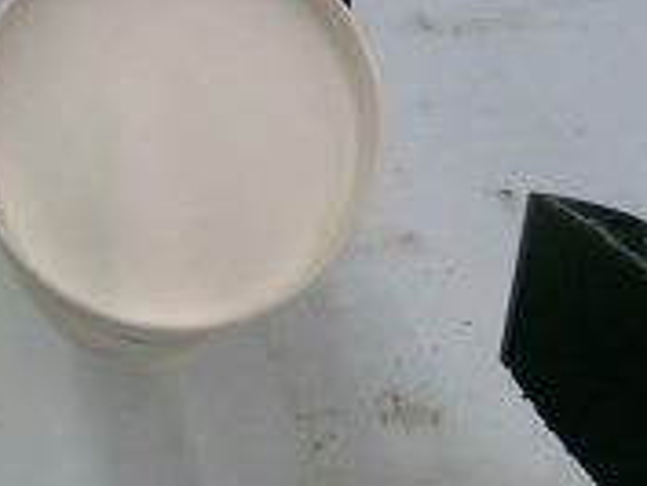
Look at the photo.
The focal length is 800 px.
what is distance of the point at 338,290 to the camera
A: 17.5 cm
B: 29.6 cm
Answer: B: 29.6 cm
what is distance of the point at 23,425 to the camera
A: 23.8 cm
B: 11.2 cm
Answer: A: 23.8 cm
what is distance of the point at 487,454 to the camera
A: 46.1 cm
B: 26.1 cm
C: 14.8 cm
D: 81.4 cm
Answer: B: 26.1 cm
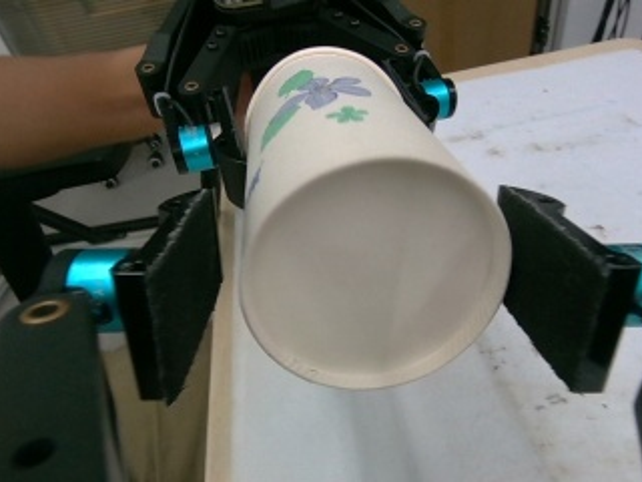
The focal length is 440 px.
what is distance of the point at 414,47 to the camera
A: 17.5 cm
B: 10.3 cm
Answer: A: 17.5 cm
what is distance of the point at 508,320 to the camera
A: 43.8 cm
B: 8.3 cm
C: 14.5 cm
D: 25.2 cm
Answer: D: 25.2 cm
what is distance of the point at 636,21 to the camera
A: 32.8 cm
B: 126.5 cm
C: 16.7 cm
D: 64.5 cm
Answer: B: 126.5 cm
